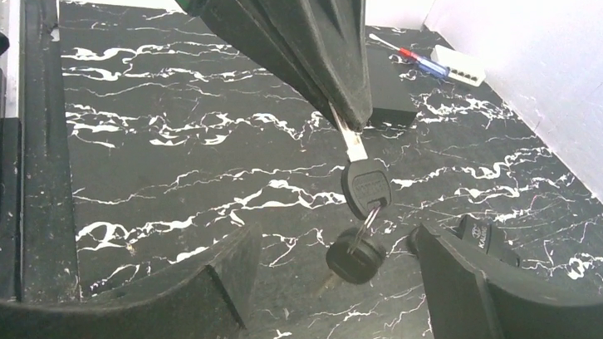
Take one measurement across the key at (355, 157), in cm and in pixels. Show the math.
Physical size ~ 4.0 cm
Endpoints: (342, 118), (375, 213)
Apparent size = sqrt((375 - 342)**2 + (213 - 118)**2) = 101 px
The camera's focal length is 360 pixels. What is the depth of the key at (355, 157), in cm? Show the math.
Depth = focal length * physical size / apparent size = 360 * 4.0 / 101 = 14.3 cm
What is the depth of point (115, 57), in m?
0.436
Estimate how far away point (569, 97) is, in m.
0.613
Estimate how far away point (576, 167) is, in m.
0.619
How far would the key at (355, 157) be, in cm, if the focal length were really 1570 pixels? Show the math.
Depth = focal length * physical size / apparent size = 1570 * 4.0 / 101 = 62.2 cm
